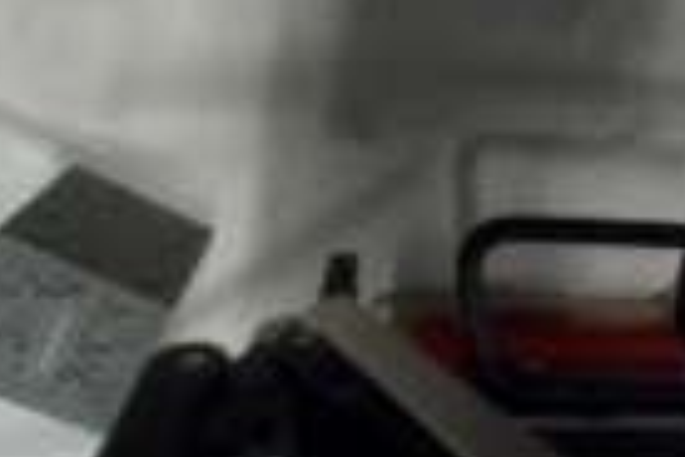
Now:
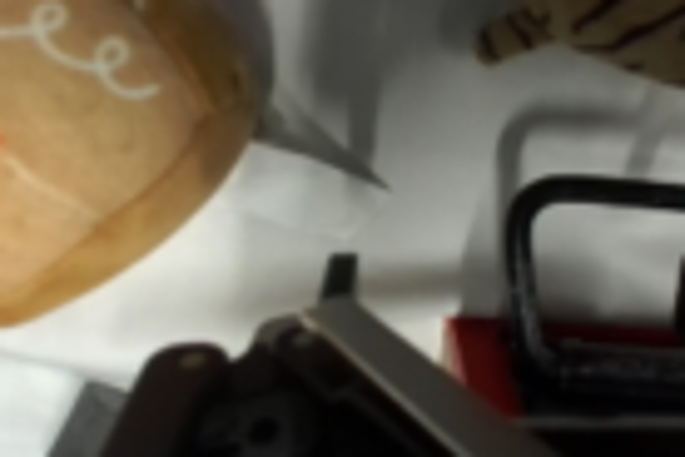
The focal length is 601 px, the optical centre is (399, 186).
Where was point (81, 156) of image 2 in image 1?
out of view
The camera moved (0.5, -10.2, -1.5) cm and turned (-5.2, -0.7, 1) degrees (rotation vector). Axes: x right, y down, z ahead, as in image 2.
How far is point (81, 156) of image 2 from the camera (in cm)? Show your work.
In image 1: out of view, so can't triangulate
Depth by eye: about 11.2 cm
